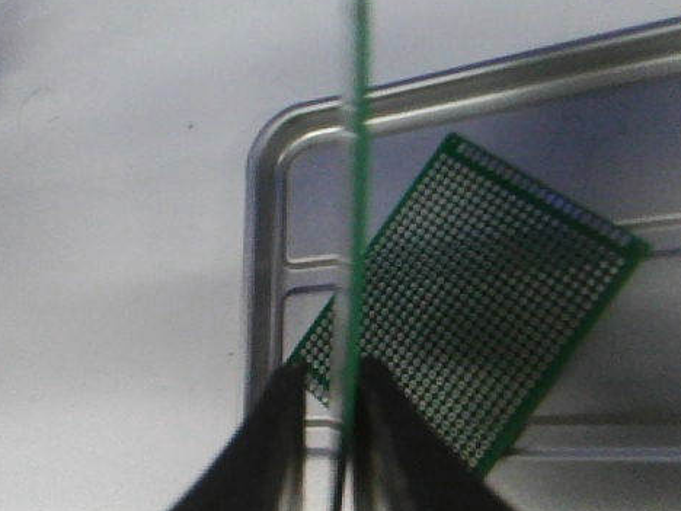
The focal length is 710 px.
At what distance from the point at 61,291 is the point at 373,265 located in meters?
0.119

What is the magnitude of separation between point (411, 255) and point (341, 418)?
8.2 cm

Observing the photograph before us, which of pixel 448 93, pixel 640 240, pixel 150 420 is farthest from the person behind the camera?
pixel 150 420

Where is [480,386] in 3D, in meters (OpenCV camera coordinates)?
(0.035, 0.032, 0.182)

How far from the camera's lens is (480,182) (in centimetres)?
19.4

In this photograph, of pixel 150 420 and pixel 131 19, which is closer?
pixel 150 420

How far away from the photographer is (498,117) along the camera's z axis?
0.649ft

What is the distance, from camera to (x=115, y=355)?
0.235 metres

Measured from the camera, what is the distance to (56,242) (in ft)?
0.846

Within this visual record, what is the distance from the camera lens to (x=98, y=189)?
0.256m

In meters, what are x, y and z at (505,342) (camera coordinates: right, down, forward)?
(0.041, 0.022, 0.182)

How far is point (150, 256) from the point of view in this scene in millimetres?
239

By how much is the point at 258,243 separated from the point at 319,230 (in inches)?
0.76

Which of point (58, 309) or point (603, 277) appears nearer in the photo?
point (603, 277)

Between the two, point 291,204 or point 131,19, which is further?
point 131,19

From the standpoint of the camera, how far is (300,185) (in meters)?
0.218

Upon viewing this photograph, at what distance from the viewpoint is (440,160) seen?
20.1 centimetres

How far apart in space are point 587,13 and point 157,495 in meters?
0.184

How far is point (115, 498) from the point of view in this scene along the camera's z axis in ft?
0.728

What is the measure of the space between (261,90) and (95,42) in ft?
0.276

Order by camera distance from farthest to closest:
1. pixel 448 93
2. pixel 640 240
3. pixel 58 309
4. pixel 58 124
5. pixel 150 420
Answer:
pixel 58 124 > pixel 58 309 > pixel 150 420 > pixel 448 93 > pixel 640 240

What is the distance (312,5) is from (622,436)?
0.159m

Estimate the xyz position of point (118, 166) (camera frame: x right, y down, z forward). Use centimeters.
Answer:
(-8.0, -3.2, 25.4)
